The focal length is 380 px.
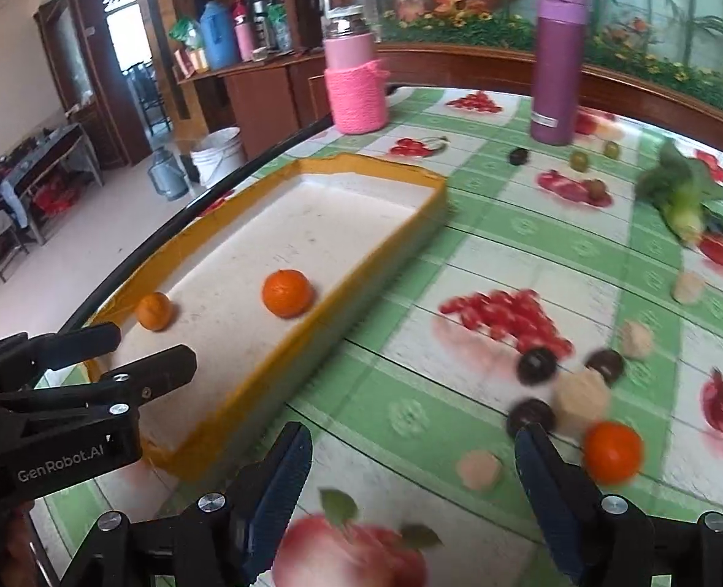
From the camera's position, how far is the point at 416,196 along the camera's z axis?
1.073ft

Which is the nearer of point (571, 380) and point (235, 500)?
point (235, 500)

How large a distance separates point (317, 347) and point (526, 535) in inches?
6.24

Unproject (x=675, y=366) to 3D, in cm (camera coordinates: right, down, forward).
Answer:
(21.4, 4.5, 18.9)

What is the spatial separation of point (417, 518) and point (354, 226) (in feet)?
0.813

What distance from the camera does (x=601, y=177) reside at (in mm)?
357

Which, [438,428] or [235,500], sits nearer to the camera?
[235,500]

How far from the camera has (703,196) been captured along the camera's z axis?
0.836 feet

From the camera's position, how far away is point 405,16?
1.099 metres

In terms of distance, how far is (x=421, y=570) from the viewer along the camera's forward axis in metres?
0.144

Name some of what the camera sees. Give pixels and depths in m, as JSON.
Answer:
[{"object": "tablecloth", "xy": [535, 240], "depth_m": 0.293}, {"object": "cloth among dark round fruits", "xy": [536, 364], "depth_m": 0.194}]

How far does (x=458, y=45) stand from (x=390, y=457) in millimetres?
1321

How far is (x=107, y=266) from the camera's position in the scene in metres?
1.880

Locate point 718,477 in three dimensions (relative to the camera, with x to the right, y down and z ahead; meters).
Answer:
(0.214, 0.108, 0.129)

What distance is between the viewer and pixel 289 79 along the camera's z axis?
4.332 ft

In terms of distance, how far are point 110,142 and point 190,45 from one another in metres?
2.284

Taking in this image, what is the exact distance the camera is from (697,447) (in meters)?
0.147

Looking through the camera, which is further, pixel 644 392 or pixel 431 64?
pixel 431 64
